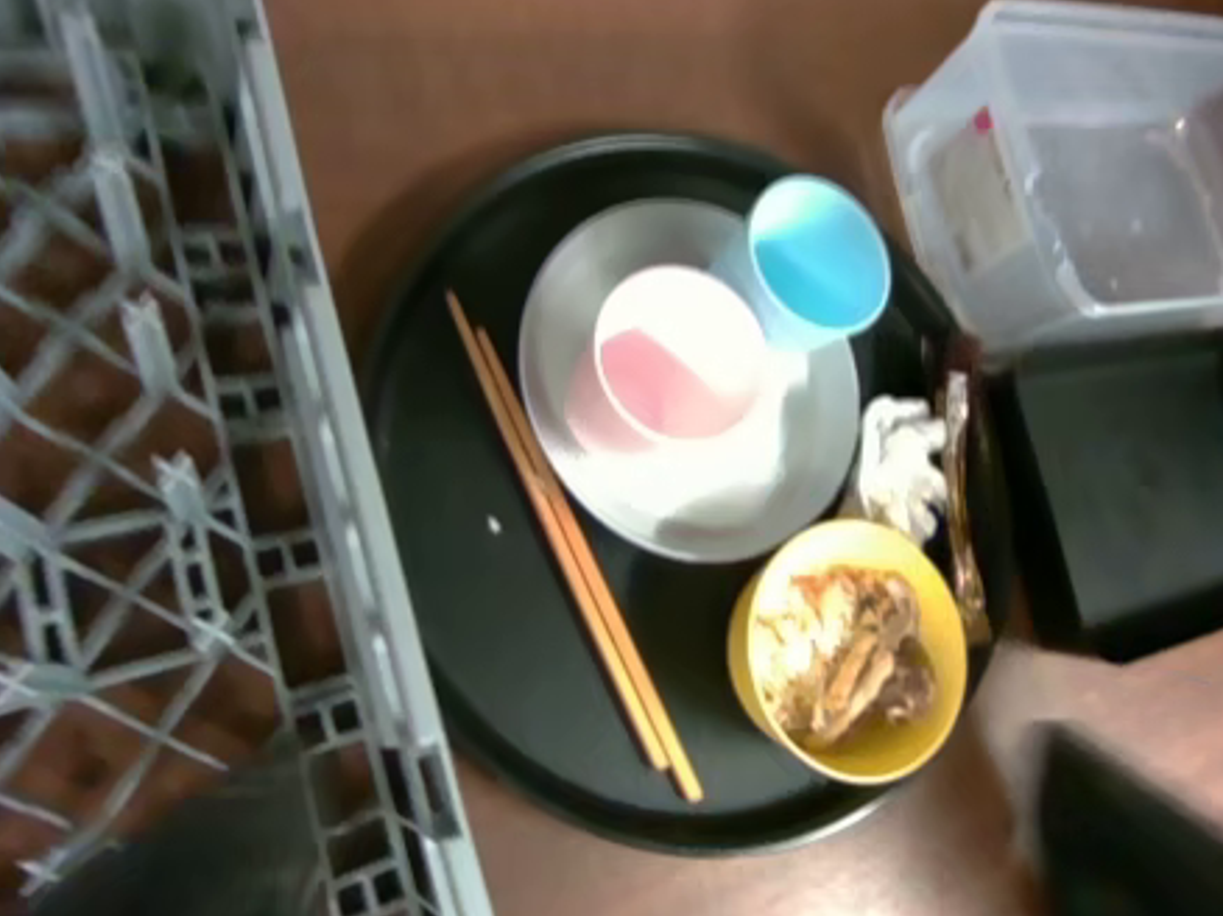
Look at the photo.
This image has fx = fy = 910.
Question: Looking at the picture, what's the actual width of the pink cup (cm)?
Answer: 7.5

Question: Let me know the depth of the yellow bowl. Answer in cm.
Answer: 43.3

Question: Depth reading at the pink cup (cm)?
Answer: 40.1

